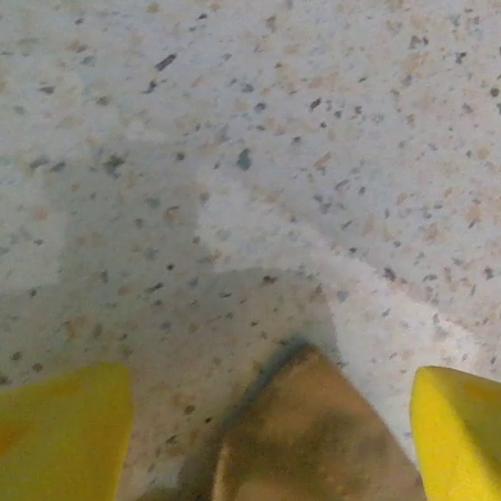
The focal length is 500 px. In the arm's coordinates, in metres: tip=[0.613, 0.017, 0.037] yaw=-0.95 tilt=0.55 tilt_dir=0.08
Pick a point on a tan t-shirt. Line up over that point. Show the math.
Tan t-shirt: pixel (303, 446)
Where the gripper would land: (246, 361)
Error right in the picture ≈ 0.013 m
Error up in the picture ≈ -0.019 m
Picture right, in the arm's axes = (cos(yaw), sin(yaw)) = (cos(-0.95), sin(-0.95)) = (0.582, -0.813)
Picture up, in the arm's axes = (-sin(yaw), cos(yaw)) = (0.813, 0.582)
Move = error right × picture right + error up × picture up = 0.013 × (0.582, -0.813) + (-0.019) × (0.813, 0.582) = (-0.008, -0.022) m
Target = tip + move = (0.613, 0.017) + (-0.008, -0.022) = (0.605, -0.005) m
Distance to move = √((-0.008)² + (-0.022)²) = 0.023 m
Already lined up (within 0.02 m)? 0.023 ≥ 0.02, so no
